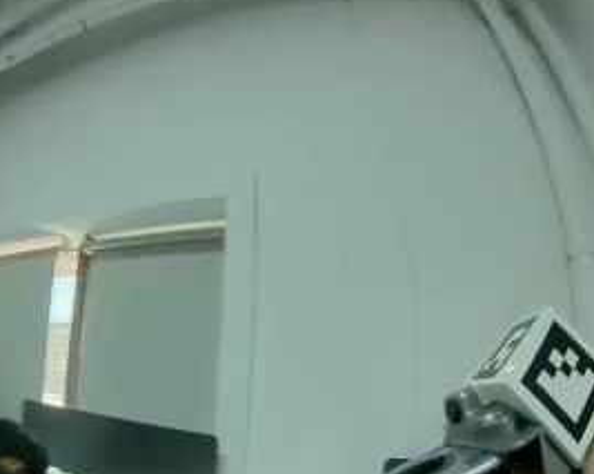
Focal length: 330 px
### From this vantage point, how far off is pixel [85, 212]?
1.216 m

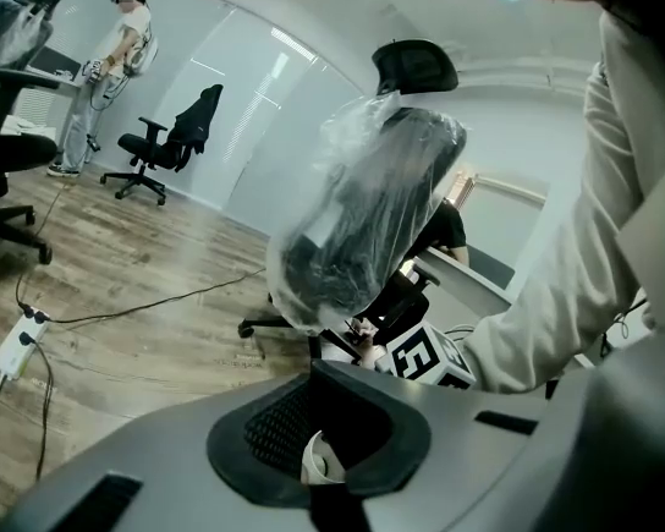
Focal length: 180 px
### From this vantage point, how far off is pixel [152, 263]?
0.685 m

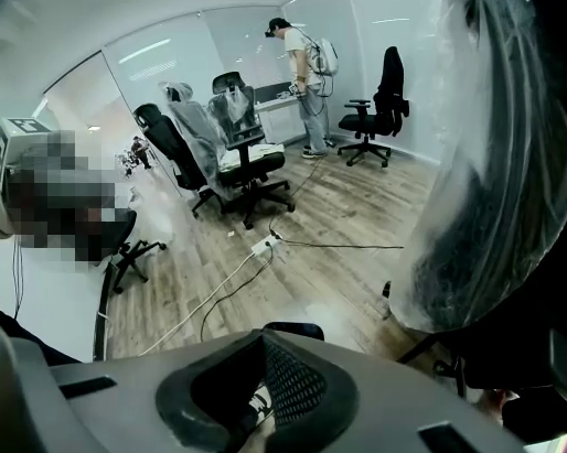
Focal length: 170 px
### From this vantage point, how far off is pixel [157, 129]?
1.082 m

